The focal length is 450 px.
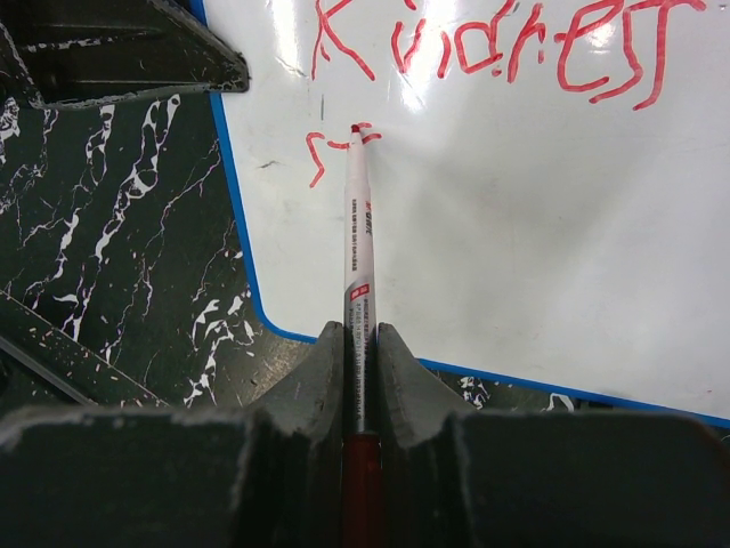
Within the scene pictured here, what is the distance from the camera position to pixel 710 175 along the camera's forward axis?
0.539 ft

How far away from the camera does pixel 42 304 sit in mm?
349

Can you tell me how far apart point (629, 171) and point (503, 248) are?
58mm

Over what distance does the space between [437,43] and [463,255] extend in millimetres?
91

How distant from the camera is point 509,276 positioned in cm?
21.1

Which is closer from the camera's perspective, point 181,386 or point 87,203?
point 181,386

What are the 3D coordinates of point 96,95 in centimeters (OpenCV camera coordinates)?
(-11.3, -7.6, 18.2)

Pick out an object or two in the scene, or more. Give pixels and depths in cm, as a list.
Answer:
- whiteboard (513,252): 20.3 cm
- red marker (359,218): 16.0 cm

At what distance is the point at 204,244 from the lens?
323 mm

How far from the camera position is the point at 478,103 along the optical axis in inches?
6.67

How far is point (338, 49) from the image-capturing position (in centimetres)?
17.3

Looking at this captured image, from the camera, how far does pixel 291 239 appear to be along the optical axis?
0.765 feet

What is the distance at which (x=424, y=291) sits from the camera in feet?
0.76

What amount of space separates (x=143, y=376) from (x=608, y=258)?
31.1 centimetres

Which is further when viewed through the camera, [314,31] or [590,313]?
[590,313]

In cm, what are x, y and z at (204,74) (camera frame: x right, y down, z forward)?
(-6.8, -8.5, 18.4)

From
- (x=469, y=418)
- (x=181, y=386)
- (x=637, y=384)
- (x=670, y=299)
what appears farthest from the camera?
(x=181, y=386)
